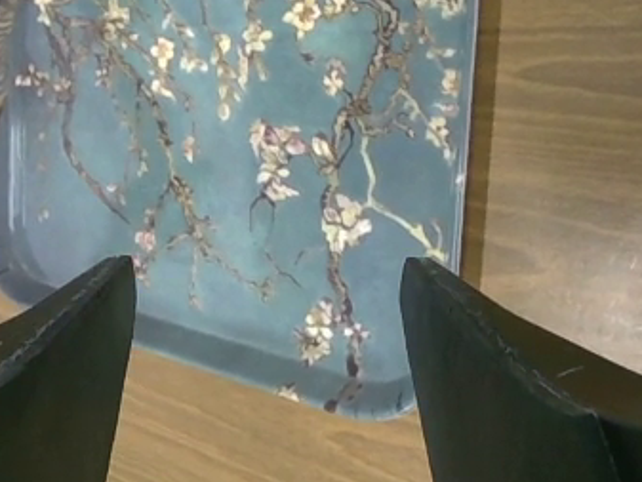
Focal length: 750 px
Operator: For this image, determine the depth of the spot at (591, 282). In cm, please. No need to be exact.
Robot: Around 28 cm.
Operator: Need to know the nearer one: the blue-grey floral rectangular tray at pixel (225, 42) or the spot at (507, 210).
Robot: The spot at (507, 210).
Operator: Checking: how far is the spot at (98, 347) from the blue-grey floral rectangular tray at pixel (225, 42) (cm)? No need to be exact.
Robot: Around 25 cm.
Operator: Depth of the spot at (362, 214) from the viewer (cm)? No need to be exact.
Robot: Around 32 cm.
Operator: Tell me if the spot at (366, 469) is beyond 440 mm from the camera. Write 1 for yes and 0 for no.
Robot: 0
